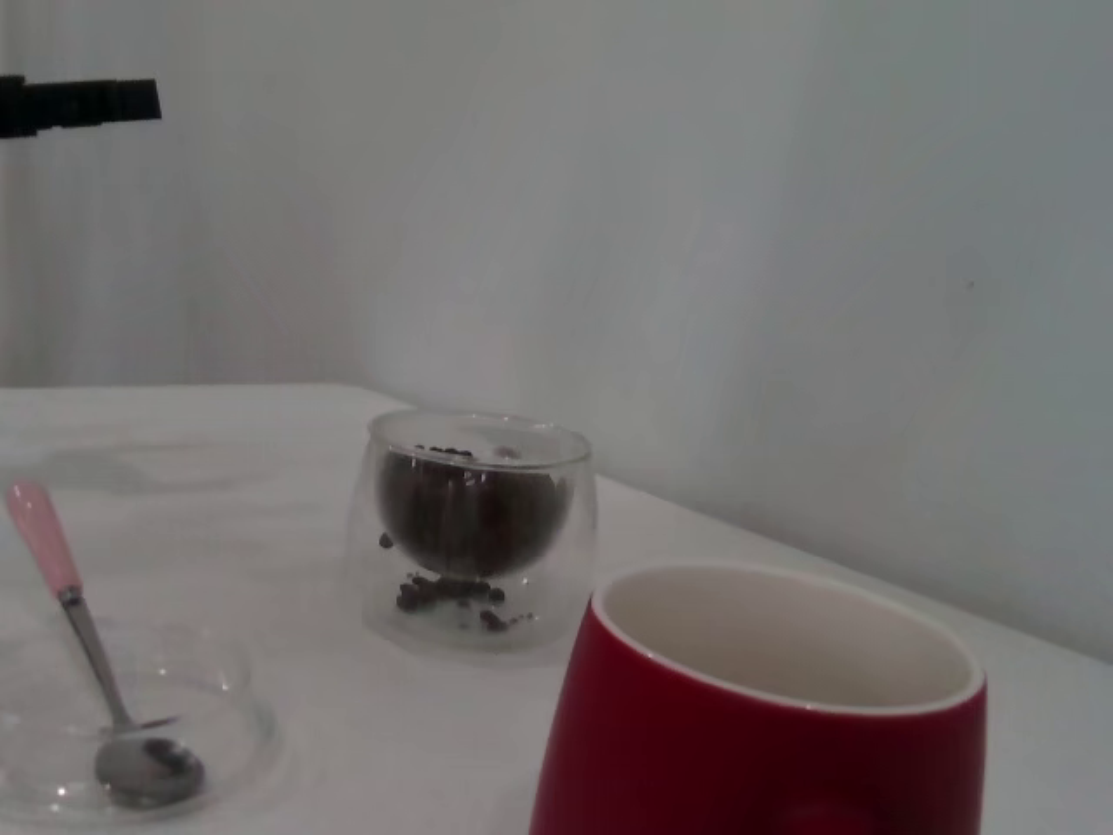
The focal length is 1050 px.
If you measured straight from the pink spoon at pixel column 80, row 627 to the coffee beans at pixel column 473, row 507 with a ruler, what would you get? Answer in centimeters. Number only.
13.2
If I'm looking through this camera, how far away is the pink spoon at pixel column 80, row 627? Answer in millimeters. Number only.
337
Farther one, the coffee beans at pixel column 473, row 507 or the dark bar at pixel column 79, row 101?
dark bar
